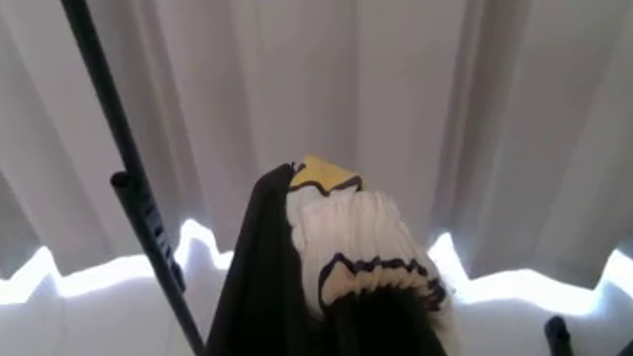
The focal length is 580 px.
The real-world distance between the spot at pixel (223, 163) and the spot at pixel (131, 71) is approximately twenty-eight centimetres.
From the viewpoint of this photo, the spot at pixel (68, 231) is one hundred thirty-three centimetres away.
The estimated depth of the spot at pixel (223, 163) from the camera is one hundred twenty-two centimetres.
The direct distance between the spot at pixel (68, 231) and the spot at pixel (16, 229) works out to thirteen centimetres.
